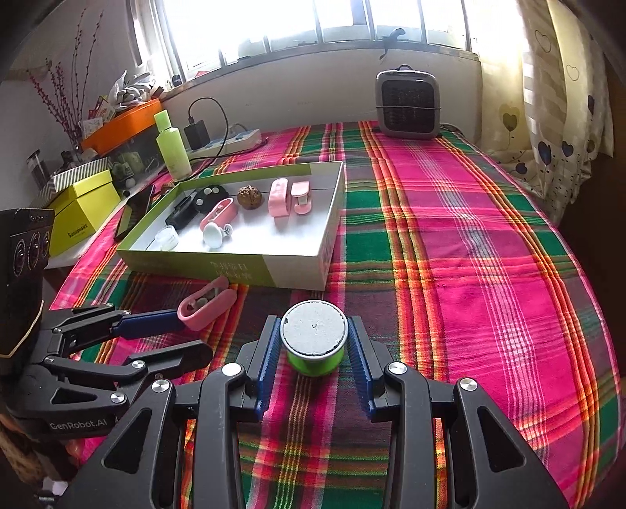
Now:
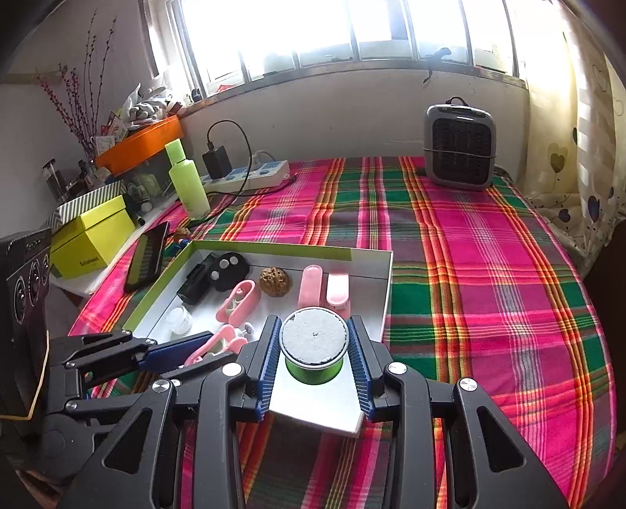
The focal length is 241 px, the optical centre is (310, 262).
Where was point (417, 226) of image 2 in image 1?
[369, 160]
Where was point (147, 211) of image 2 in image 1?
[131, 186]
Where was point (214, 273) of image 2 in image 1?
[199, 200]
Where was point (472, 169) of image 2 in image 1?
[419, 121]
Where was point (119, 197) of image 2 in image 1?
[107, 171]
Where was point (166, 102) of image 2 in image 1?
[150, 86]
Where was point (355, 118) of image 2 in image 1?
[319, 93]
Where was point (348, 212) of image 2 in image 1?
[311, 156]
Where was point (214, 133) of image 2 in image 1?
[195, 109]
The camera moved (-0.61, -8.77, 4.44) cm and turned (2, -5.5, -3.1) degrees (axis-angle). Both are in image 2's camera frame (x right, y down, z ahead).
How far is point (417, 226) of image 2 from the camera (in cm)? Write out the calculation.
Same point in image 1: (369, 160)
Lens distortion: too large to triangulate
Estimated depth ≈ 26.7 cm
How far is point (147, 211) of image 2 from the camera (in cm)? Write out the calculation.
Same point in image 1: (131, 186)
Lens distortion: too large to triangulate
Estimated depth ≈ 53.9 cm
